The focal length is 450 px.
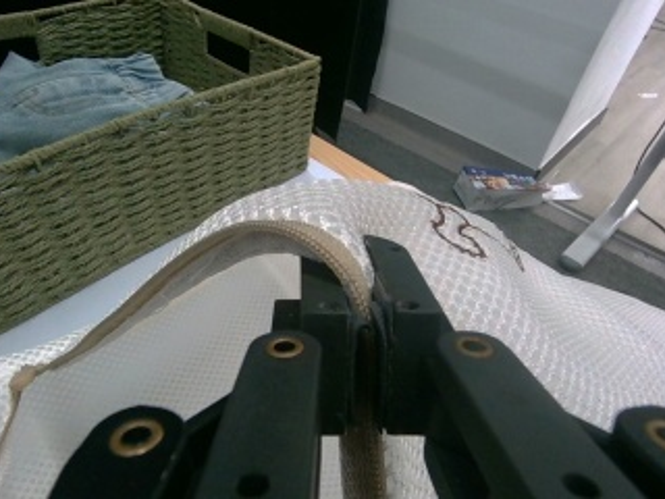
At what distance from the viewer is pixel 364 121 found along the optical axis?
6.168 feet

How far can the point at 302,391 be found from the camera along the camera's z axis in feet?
0.200

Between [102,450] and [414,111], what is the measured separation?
186.6 centimetres

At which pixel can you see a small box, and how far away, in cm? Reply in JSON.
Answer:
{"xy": [499, 188], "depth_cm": 150.4}

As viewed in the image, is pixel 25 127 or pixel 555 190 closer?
pixel 25 127

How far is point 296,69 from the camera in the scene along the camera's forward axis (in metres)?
0.376

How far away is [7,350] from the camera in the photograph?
0.293m

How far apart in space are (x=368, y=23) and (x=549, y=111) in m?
0.719

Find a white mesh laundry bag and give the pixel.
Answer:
[560,344]

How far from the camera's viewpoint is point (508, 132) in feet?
5.233

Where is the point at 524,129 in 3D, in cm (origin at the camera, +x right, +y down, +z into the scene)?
(65.1, -40.6, 156.0)

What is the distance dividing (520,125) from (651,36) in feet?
7.383

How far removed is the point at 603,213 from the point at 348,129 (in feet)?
3.130

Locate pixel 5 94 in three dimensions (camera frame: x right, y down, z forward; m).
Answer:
(-0.249, -0.118, 0.329)

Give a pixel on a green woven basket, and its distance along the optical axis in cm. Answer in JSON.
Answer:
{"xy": [129, 198], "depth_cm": 32.4}

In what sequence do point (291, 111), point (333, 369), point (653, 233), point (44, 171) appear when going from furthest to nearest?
point (653, 233) → point (291, 111) → point (44, 171) → point (333, 369)

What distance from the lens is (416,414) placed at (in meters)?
0.078

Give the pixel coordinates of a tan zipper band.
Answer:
(321, 242)

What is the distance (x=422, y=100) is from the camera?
175.2 centimetres

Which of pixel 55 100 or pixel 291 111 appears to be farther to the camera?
pixel 291 111

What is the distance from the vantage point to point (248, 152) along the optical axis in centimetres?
38.8
